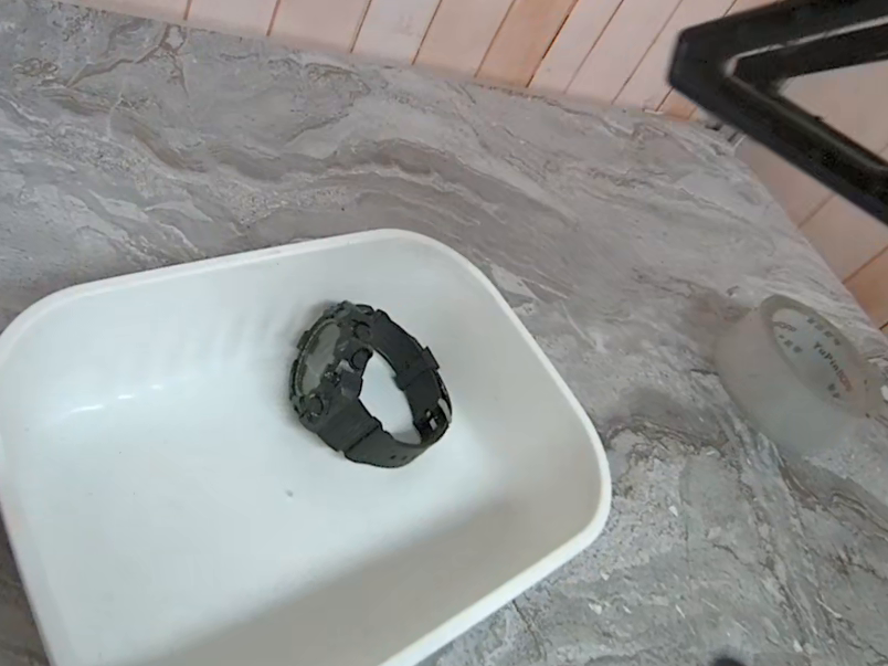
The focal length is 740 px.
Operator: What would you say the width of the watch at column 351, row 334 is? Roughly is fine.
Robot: roughly 0.08 metres
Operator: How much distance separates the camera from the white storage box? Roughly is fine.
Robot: roughly 0.30 metres
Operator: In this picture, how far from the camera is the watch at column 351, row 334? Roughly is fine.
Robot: roughly 0.33 metres
